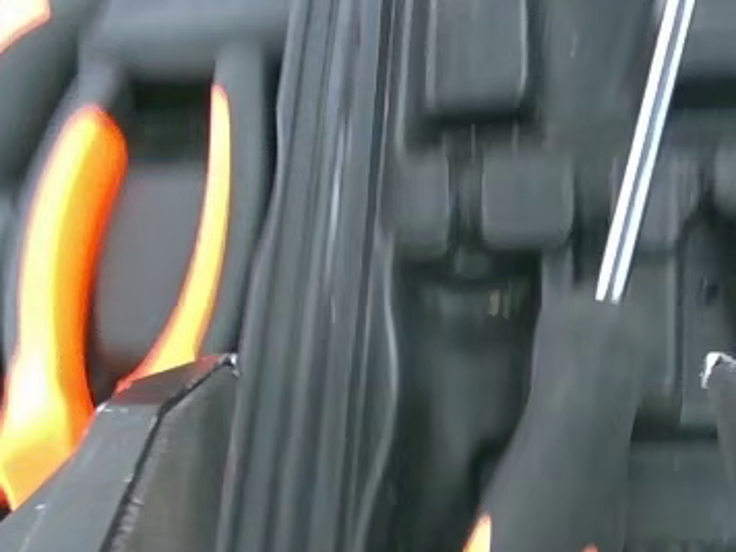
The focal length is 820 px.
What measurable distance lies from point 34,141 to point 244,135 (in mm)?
53

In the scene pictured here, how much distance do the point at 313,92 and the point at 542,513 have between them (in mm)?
94

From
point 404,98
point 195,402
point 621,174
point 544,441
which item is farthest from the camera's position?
point 404,98

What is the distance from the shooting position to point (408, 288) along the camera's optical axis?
14.8 cm

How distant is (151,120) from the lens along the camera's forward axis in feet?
0.63

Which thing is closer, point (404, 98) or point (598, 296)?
point (598, 296)

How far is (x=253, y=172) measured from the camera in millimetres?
162

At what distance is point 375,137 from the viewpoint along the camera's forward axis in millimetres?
161

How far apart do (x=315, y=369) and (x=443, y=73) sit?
0.252 feet

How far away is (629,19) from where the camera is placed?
0.577 ft

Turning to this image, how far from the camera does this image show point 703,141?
16.3cm

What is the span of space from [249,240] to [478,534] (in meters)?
0.07

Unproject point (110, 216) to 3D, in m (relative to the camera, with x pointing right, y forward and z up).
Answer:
(-0.053, 0.175, 0.012)

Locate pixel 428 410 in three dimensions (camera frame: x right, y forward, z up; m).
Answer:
(0.010, 0.137, -0.023)

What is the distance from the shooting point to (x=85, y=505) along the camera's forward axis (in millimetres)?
66

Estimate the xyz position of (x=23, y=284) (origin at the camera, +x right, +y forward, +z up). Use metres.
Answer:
(-0.066, 0.161, -0.002)

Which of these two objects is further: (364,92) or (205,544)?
(364,92)

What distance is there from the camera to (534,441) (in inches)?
5.02

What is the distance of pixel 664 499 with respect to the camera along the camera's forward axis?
13.0cm

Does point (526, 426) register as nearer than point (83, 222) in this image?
Yes

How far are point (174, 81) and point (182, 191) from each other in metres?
0.03

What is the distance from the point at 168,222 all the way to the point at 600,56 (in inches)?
3.78

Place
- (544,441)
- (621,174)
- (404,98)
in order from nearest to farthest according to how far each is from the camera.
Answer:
(544,441), (621,174), (404,98)
